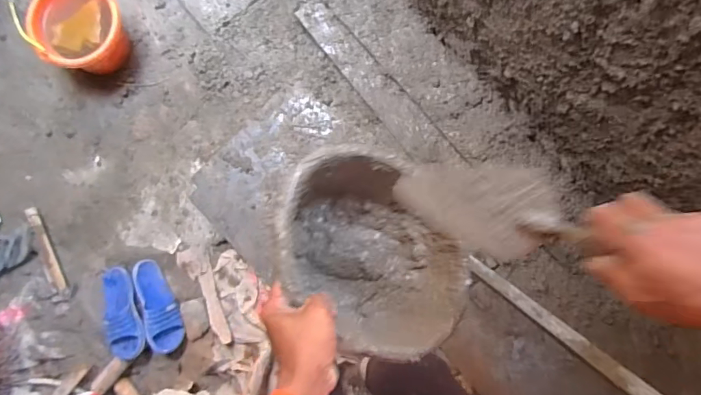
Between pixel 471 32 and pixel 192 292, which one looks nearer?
pixel 471 32

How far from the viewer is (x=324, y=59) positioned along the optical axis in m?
1.375

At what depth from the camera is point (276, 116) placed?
4.532 ft

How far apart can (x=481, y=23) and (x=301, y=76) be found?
54.5 centimetres

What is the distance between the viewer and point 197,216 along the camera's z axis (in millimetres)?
1372

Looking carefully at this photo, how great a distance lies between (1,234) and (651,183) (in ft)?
5.831

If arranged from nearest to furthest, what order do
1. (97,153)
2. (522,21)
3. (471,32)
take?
(522,21) → (471,32) → (97,153)

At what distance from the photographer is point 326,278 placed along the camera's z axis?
622 millimetres

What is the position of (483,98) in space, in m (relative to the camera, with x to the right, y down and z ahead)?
(0.360, -0.270, 1.290)

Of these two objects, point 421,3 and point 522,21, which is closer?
point 522,21

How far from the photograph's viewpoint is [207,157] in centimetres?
136.9

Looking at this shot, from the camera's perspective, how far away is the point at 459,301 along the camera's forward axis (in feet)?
1.893

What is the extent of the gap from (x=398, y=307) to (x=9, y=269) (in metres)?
1.371

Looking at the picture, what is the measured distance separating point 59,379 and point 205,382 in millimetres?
453

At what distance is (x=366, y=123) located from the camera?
135.7 cm

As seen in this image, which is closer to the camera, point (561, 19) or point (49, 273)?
point (561, 19)

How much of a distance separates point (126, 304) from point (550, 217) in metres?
1.264

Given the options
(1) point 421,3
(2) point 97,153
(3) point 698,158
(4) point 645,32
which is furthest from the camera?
(2) point 97,153

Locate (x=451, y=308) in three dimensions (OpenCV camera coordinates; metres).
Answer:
(0.121, 0.135, 0.567)

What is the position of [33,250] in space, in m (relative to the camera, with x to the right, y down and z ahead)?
(-1.019, 0.171, 1.376)

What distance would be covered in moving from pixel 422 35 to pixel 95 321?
1309 mm

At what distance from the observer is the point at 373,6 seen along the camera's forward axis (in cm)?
133.1

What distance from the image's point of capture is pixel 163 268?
1.359 metres
